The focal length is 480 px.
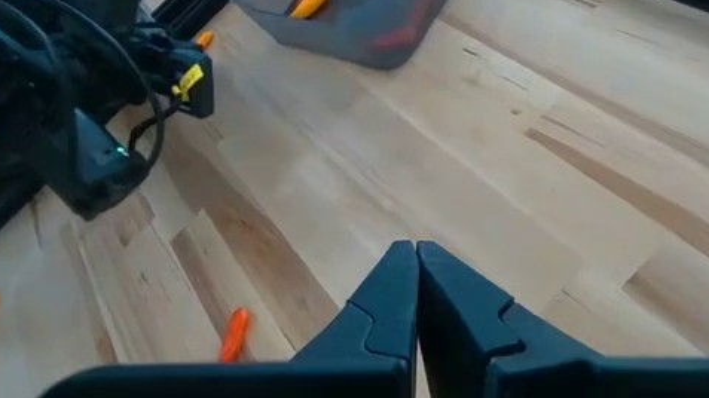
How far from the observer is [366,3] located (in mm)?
350

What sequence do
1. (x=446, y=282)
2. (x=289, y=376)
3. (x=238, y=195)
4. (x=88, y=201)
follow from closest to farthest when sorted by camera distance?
(x=289, y=376), (x=446, y=282), (x=88, y=201), (x=238, y=195)

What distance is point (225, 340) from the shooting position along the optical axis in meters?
0.372

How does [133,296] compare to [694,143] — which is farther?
[133,296]

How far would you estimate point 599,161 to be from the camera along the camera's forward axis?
0.301 m

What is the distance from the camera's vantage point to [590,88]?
12.73 inches

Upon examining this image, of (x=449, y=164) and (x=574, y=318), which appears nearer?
(x=574, y=318)

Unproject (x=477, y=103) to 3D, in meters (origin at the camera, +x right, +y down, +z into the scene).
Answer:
(0.094, -0.073, 0.360)

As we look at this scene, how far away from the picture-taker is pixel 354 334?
66 mm

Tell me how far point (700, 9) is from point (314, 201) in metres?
0.307

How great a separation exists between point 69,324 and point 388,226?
0.326 meters

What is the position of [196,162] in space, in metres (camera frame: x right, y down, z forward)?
(-0.153, -0.036, 0.477)

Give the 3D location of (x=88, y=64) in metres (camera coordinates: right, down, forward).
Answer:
(-0.209, -0.106, 0.384)

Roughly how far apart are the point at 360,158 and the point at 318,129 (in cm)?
5.6

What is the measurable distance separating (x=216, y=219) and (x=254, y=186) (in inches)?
1.79

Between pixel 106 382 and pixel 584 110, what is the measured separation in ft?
1.117

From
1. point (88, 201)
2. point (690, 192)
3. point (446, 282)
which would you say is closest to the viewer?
point (446, 282)

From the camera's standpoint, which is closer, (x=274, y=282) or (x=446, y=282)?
(x=446, y=282)

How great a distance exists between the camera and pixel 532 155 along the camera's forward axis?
1.062 feet

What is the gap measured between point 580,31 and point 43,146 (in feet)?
1.266

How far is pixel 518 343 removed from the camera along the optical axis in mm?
63

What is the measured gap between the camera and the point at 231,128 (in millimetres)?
475

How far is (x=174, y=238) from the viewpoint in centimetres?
44.7
